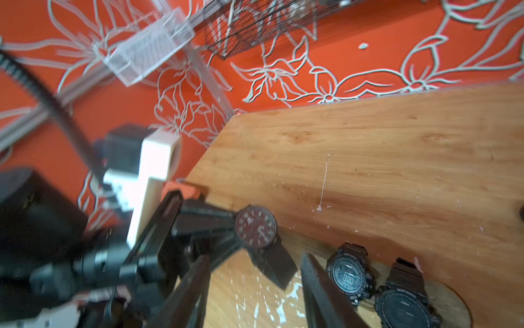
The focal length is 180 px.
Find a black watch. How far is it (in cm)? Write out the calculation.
Location: (402, 309)
Edge pixels: (375, 310), (424, 290)
Span in the image = sqrt((424 - 375)^2 + (310 - 290)^2) = 53 px
True span ≈ 5.2 cm
Depth = focal length * true span / span in the image = 180 * 5.2 / 53 = 17.7 cm
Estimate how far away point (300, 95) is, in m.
0.71
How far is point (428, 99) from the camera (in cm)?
45.3
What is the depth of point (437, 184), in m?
0.33
